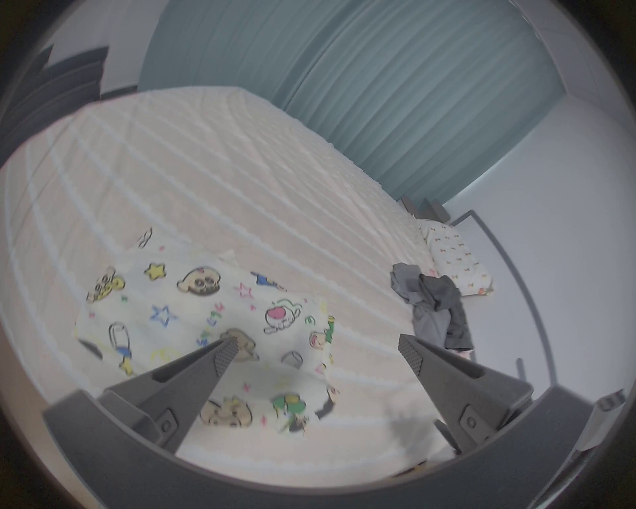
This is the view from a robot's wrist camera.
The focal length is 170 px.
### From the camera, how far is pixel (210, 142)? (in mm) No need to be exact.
approximately 356 mm

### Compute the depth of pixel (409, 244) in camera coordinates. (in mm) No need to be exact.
approximately 818 mm

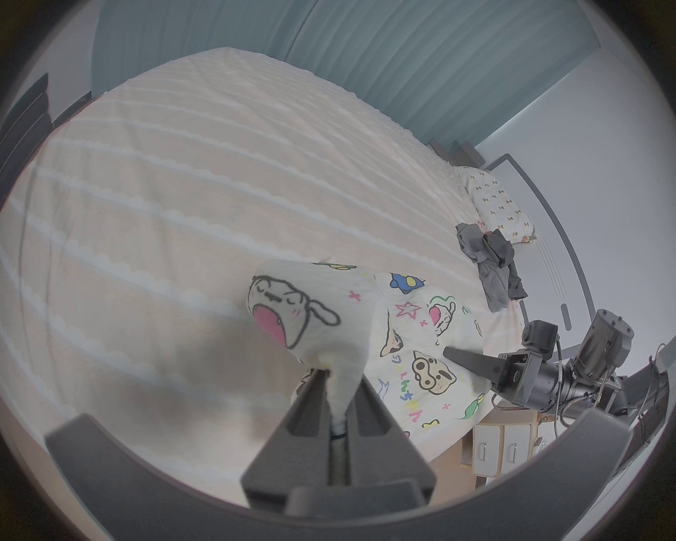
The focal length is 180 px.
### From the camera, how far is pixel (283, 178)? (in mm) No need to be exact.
approximately 255 mm

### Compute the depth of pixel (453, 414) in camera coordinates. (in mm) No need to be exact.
approximately 128 mm

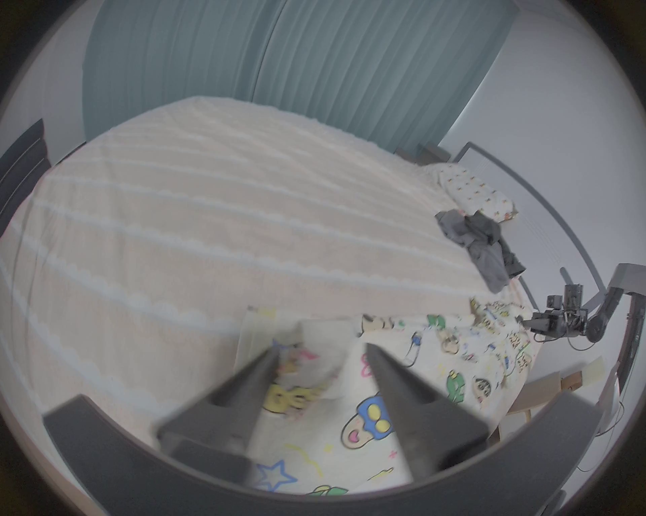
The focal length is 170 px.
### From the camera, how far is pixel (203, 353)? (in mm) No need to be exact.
approximately 112 mm

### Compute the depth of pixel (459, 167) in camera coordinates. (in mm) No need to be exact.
approximately 1039 mm

